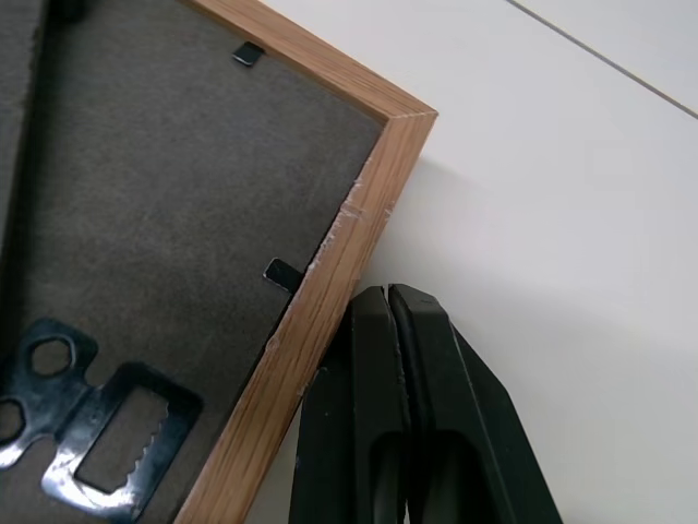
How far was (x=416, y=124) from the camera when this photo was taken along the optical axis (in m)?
0.098

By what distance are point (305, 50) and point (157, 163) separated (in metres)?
0.042

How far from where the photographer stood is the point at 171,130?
90 millimetres

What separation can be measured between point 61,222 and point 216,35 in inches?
2.10

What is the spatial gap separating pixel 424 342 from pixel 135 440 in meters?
0.054

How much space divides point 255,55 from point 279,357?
6.8 centimetres

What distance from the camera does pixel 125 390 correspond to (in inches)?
3.03

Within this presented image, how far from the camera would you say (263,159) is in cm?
9.2

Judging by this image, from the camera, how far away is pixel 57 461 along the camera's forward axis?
72mm

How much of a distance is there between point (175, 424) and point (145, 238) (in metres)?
0.035

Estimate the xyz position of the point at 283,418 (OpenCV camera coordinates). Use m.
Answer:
(-0.011, 0.028, 0.076)

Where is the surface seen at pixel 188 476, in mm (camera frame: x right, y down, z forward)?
(-27, 38, 75)

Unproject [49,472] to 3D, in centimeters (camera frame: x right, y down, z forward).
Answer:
(-5.0, 3.6, 7.2)

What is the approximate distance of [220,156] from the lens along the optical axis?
91 mm

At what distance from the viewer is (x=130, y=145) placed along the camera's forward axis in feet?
0.286

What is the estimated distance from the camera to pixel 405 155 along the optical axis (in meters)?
0.096

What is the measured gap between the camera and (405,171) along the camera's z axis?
0.311ft
